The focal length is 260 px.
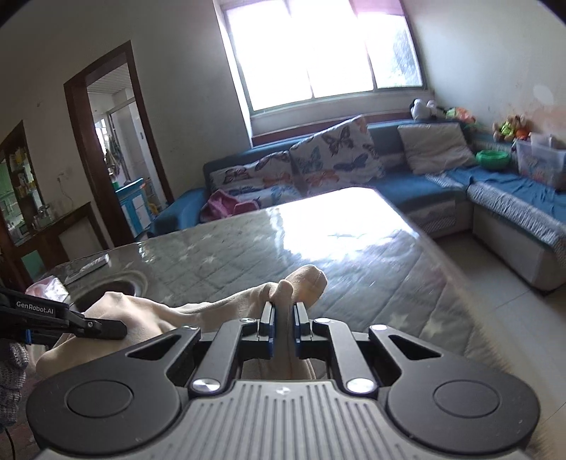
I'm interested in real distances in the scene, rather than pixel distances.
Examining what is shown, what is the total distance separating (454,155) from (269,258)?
187.6 cm

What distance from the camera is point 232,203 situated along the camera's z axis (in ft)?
5.404

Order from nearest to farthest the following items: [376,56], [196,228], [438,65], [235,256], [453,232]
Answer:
[235,256], [196,228], [453,232], [438,65], [376,56]

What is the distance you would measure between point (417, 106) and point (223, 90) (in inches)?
63.33

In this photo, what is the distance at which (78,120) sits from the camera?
1680mm

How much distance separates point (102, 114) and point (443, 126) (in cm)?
428.2

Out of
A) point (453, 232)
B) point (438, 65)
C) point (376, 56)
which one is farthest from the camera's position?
point (376, 56)

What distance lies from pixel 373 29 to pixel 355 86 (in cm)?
79.3

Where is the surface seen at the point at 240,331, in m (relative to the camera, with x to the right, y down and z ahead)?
(-0.016, 0.032, 0.091)

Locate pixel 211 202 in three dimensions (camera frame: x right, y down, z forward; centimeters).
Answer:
(-47.5, -27.2, 162.7)

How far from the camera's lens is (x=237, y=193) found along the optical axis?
5.767 ft

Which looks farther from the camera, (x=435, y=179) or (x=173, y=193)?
(x=173, y=193)

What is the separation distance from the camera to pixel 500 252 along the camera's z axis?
42.08 inches

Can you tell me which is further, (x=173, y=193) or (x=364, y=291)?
(x=173, y=193)

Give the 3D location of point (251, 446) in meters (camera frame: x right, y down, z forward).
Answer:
(-0.006, 0.039, 0.039)

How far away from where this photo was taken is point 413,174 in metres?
1.670

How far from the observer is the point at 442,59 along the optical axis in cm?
178.5

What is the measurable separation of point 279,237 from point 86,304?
0.435 metres

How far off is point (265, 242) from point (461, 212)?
1395 millimetres

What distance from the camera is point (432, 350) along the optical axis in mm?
67

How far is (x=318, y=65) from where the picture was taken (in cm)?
228.2

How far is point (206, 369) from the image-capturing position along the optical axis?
62 millimetres
